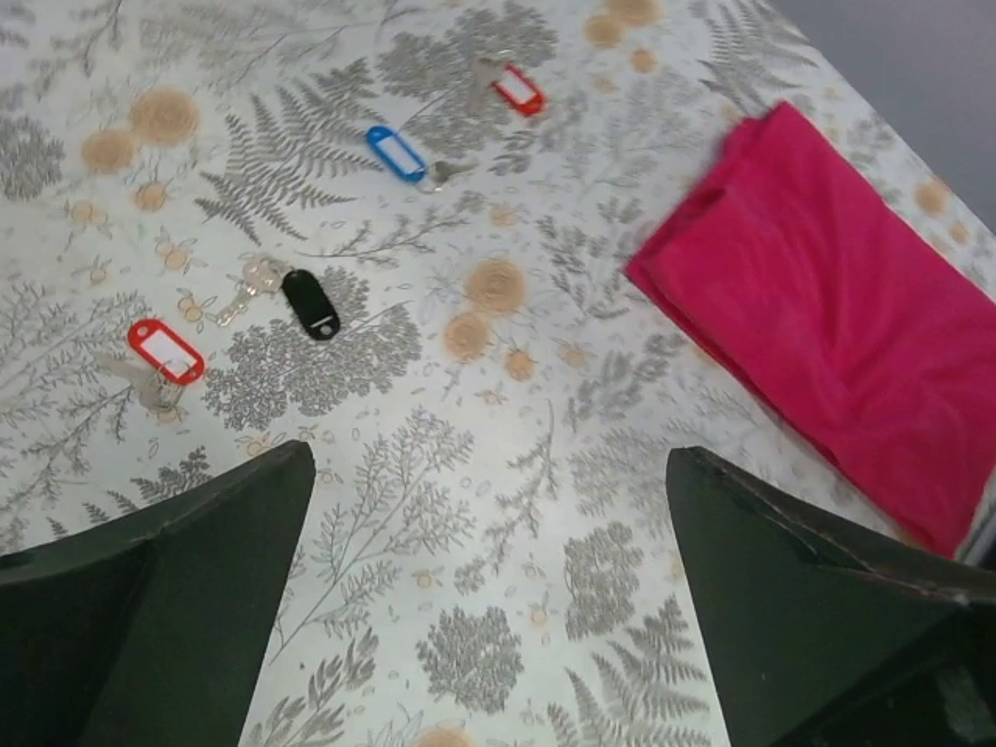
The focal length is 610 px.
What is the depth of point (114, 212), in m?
0.362
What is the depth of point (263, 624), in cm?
12.0
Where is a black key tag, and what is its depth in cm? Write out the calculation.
Position in the image: (308, 302)
Endpoints: (291, 271), (330, 338)
Apparent span = √((330 − 291)² + (338 − 271)²) = 78 px
Actual span ≈ 4.8 cm
Depth = focal length × actual span ÷ apparent span = 610 × 4.8 ÷ 78 = 37.5 cm
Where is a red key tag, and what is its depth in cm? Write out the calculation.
Position in the image: (153, 341)
Endpoints: (136, 324), (196, 378)
Apparent span = √((196 − 136)² + (378 − 324)²) = 81 px
Actual span ≈ 4.8 cm
Depth = focal length × actual span ÷ apparent span = 610 × 4.8 ÷ 81 = 36.1 cm
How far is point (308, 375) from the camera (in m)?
0.365
